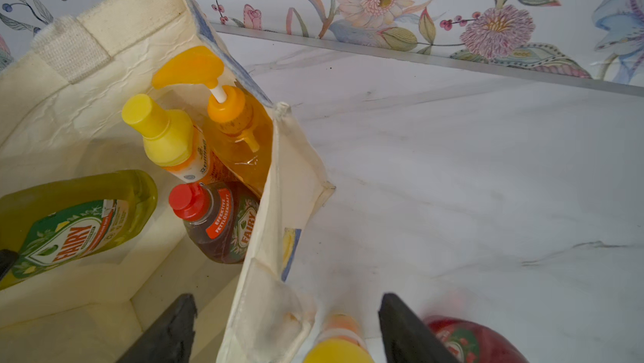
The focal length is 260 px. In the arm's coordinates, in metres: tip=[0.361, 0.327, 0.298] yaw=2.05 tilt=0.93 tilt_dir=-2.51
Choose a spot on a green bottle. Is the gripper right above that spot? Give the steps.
Green bottle: pixel (75, 223)
Going straight down, the gripper lands at: (329, 300)
Offset right in the picture ≈ -0.178 m
Offset up in the picture ≈ 0.051 m
Picture right, in the arm's axes = (cos(yaw), sin(yaw)) = (cos(2.05), sin(2.05)) = (-0.461, 0.887)
Picture up, in the arm's axes = (-sin(yaw), cos(yaw)) = (-0.887, -0.461)
Move = offset right × picture right + offset up × picture up = -0.178 × (-0.461, 0.887) + 0.051 × (-0.887, -0.461) = (0.037, -0.181) m
Goal = tip + move = (0.361, 0.327) + (0.037, -0.181) = (0.398, 0.146) m
Distance to move = √(0.037² + (-0.181)²) = 0.185 m
Lined up (within 0.02 m)? 0.185 ≥ 0.02, so no
